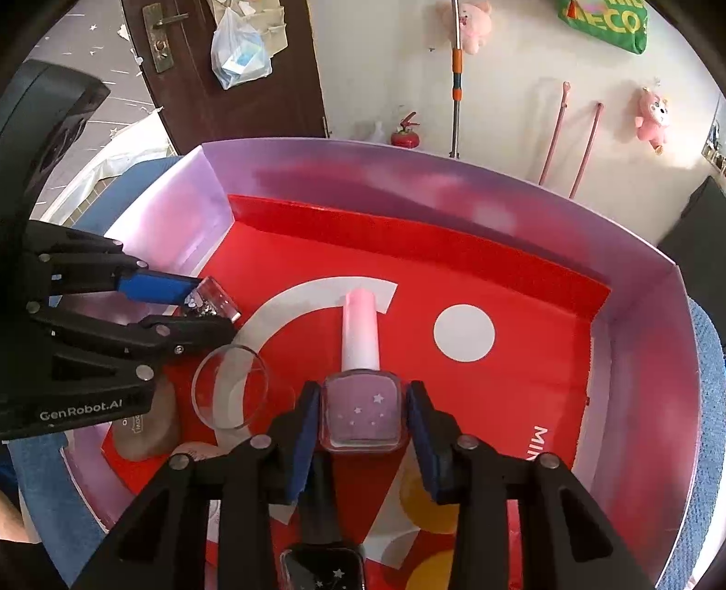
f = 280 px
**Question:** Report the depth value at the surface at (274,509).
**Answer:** 9.9 centimeters.

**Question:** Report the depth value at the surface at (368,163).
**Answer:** 13.6 centimeters.

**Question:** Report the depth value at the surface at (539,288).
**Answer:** 13.4 centimeters.

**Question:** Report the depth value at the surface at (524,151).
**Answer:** 93.7 centimeters.

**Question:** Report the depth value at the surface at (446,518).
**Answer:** 7.8 centimeters.

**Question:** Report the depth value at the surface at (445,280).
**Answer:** 15.4 centimeters.

